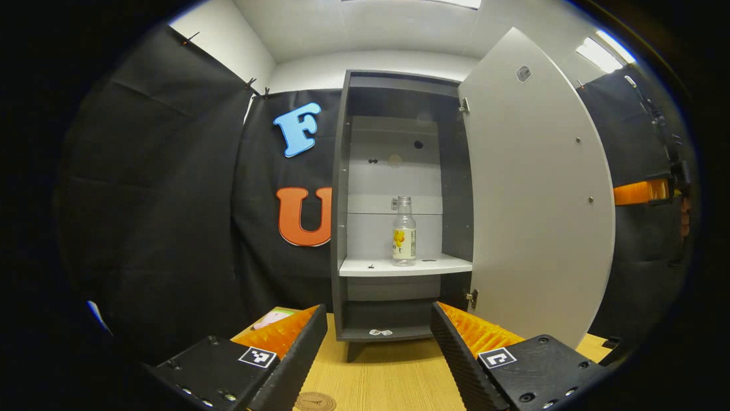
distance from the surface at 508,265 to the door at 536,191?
Around 134 mm
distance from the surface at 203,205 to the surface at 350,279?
Around 755 mm
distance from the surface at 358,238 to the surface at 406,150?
Around 324 mm
